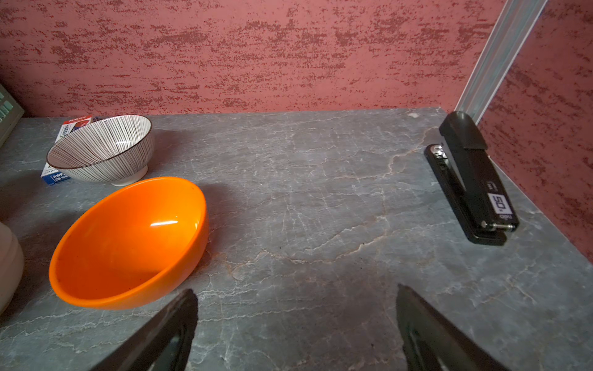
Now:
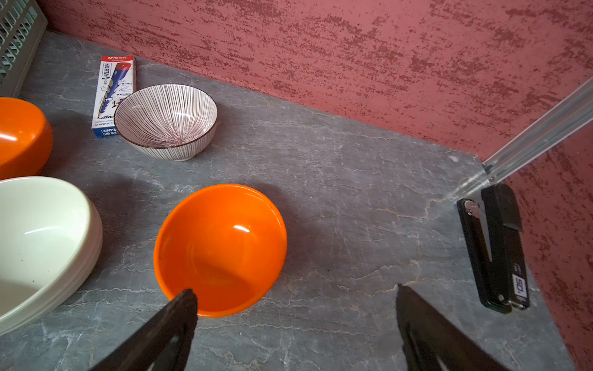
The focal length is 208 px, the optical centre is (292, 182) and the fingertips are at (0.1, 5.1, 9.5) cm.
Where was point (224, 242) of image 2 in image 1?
[144, 241]
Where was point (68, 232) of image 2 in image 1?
out of view
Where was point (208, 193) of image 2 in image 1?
[124, 193]
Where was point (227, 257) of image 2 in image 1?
[147, 256]
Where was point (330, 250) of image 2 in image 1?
[282, 227]
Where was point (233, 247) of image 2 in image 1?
[154, 244]
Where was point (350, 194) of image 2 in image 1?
[303, 172]
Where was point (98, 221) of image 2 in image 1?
[14, 251]
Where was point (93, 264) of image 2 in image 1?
[9, 297]
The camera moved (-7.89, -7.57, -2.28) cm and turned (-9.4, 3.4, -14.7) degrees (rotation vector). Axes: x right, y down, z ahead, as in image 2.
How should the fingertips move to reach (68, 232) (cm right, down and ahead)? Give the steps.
In image 1: out of view, so can't triangulate
Depth ≈ 20.6 cm
Right of the camera ≈ -22.3 cm
Down from the camera ≈ 4.7 cm
Offset = (right, down, depth) − fingertips = (-22.3, 4.7, 20.6) − (0.1, 5.1, 9.5) = (-22.4, -0.4, 11.1) cm
If I closed now, would that point be between the fingertips? no
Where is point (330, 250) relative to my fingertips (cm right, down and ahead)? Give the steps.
In image 1: (282, 227)
Lens distortion: small
With the camera's turn undone = (282, 227) rotated by (9.4, -3.4, 14.7) degrees = (263, 187)
Parallax in x = 263 − 330 = -67 px
Pixels from centre = 263 − 292 = -29 px
Depth = (focal length × move right − pixels from centre × move ahead) ÷ parallax = (208 × (-7.89) − (-29) × (-2.28)) ÷ (-67) = (-1641.12 − 66.12) ÷ (-67) = -1707.24 ÷ (-67) = 25.5 cm
Right of the camera ≈ 4.6 cm
Down from the camera ≈ 7.8 cm
Offset = (right, down, depth) − fingertips = (4.6, 7.8, 25.5) − (0.1, 5.1, 9.5) = (4.5, 2.7, 16.0) cm
If I closed now, would that point be between the fingertips? no
